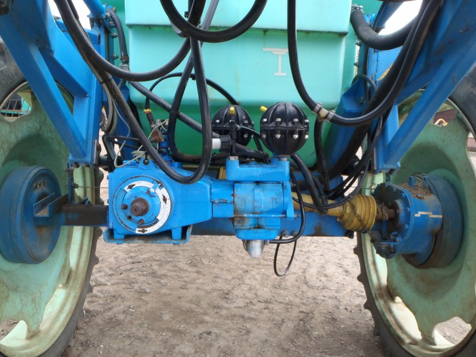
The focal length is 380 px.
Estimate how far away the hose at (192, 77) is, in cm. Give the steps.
Opposite edges: (144, 107), (238, 103)
Physical size ≈ 41.3 cm
Apparent size = √((238 − 144)² + (107 − 103)²) = 94 px
Depth = focal length × physical size ÷ apparent size = 380 × 41.3 ÷ 94 = 167.0 cm
